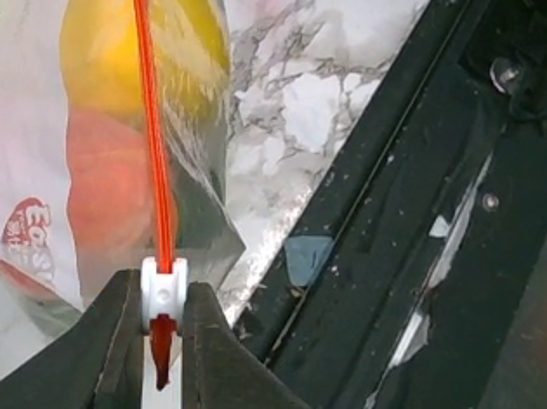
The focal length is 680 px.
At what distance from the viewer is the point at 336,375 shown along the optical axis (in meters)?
0.403

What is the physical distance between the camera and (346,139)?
1.478 feet

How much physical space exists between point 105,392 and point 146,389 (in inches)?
11.53

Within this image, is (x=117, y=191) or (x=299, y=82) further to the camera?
(x=299, y=82)

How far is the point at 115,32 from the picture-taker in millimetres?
165

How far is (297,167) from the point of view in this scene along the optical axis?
431 mm

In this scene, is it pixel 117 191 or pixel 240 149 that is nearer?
pixel 117 191

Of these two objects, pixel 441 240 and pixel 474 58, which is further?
pixel 474 58

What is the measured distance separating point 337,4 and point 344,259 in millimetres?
179

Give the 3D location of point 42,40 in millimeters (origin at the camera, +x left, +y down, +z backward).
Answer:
(63, -45, -179)

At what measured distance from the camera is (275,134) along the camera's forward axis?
432 millimetres

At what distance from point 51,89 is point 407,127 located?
0.332 m

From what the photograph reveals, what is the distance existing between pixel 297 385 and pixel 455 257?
5.43 inches

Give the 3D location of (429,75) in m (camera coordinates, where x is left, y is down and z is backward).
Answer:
(-0.107, -0.090, -0.491)

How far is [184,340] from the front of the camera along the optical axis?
104 millimetres

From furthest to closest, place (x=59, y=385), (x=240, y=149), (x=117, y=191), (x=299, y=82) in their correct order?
(x=299, y=82) > (x=240, y=149) > (x=117, y=191) > (x=59, y=385)

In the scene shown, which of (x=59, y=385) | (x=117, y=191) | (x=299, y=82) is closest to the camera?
(x=59, y=385)

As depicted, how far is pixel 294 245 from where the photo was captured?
16.50 inches

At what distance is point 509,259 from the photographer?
1.536 ft

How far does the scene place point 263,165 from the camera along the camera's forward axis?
0.423 metres

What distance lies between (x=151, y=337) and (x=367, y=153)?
0.342 metres

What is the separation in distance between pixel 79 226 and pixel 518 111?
1.331 ft

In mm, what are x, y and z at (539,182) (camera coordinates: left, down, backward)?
(-182, -15, -495)
